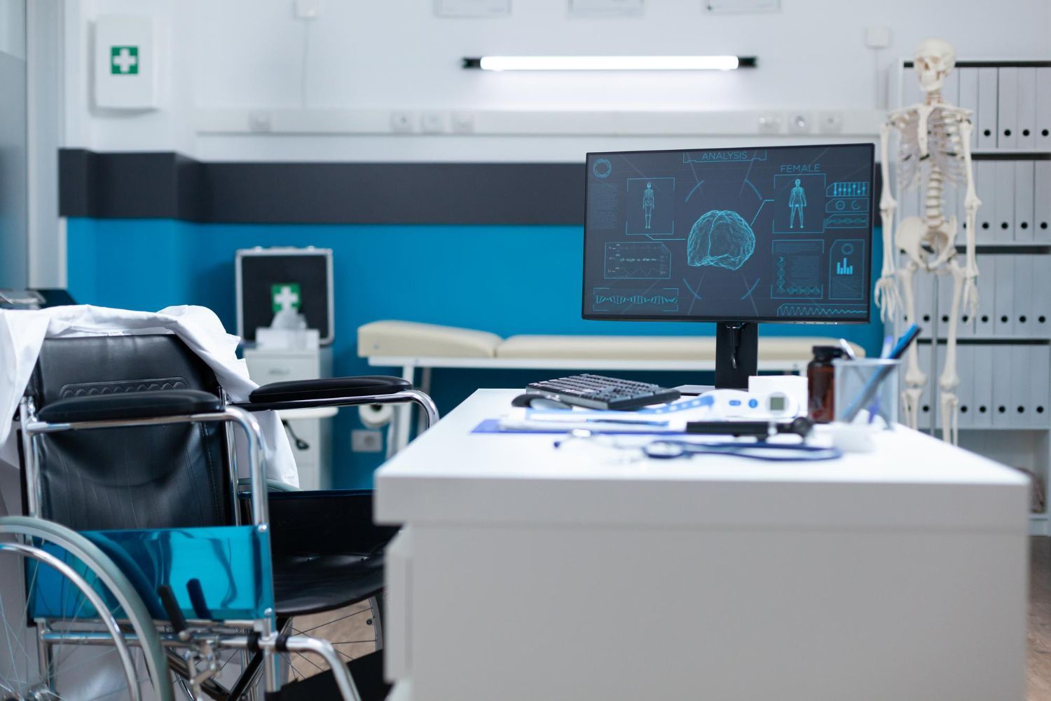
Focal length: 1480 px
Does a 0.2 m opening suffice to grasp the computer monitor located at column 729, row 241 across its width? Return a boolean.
False
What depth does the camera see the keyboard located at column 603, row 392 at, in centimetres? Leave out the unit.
295.6
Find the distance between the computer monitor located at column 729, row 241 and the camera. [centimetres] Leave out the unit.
314.9
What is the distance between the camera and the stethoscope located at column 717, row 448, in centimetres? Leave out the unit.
256.4
